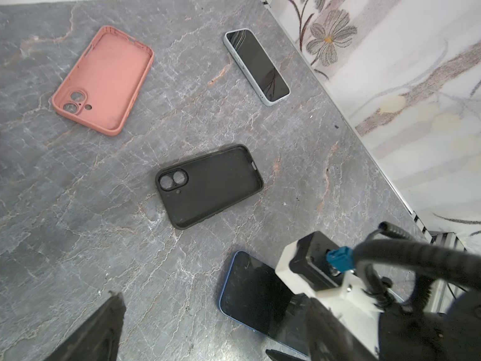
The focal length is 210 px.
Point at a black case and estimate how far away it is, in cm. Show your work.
Position in the image: (209, 186)
Edges: (198, 156), (221, 211)
Apparent size = √((221 − 198)² + (211 − 156)²) = 60 px
Physical size ≈ 7.7 cm
Depth = focal length × physical size / apparent size = 210 × 7.7 / 60 = 26.9 cm
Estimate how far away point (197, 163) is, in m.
0.286
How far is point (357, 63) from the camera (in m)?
0.485
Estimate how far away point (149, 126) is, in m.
0.280
